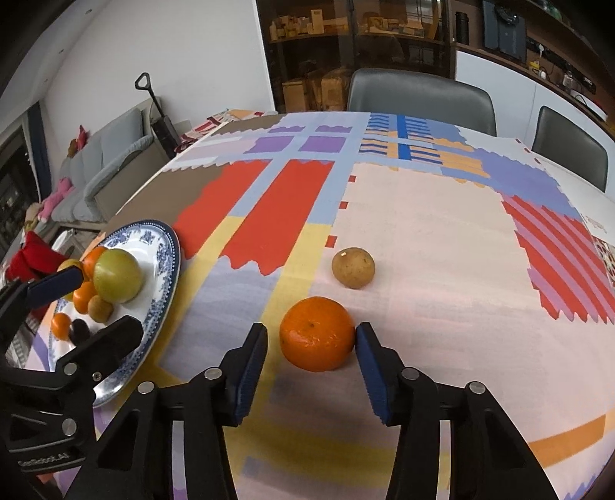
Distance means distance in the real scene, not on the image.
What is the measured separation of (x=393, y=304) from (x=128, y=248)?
0.271 meters

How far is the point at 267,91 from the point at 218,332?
1.537 m

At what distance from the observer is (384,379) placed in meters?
0.075

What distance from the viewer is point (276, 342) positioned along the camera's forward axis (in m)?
0.139

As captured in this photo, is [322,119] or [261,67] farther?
[261,67]

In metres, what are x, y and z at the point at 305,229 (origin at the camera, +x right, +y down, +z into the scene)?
(-0.005, -0.031, 0.200)

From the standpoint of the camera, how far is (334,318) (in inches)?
4.42

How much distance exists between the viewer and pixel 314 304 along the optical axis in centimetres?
11.7

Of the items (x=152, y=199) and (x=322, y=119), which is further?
(x=322, y=119)

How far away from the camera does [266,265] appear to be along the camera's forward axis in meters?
0.179

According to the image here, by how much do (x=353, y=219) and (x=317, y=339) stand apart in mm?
126

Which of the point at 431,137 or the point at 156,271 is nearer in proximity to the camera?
the point at 156,271

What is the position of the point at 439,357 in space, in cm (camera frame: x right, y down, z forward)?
(7.7, 5.5, 12.0)

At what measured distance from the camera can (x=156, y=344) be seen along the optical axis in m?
0.142

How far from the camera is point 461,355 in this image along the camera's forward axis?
0.117 meters

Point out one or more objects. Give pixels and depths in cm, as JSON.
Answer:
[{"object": "loose orange", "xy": [317, 332], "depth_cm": 10.7}, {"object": "small brown fruit", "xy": [353, 267], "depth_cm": 14.2}]

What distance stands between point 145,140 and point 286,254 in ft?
6.370

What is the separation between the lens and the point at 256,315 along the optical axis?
0.152 meters
